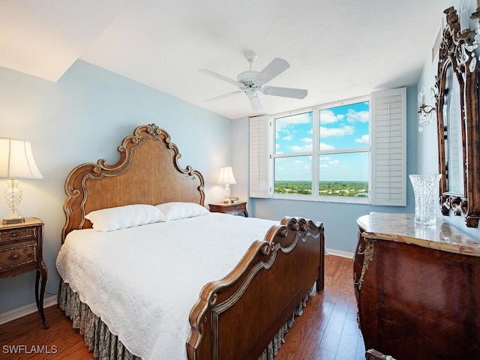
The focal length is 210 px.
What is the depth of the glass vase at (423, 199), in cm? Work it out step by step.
Edge pixels: (425, 174), (426, 225)
Real size ≈ 33.2 cm
Size in the image = √((426 − 425)² + (225 − 174)²) = 51 px
Distance from the camera = focal length × real size / size in the image = 210 × 33.2 / 51 = 136.7 cm
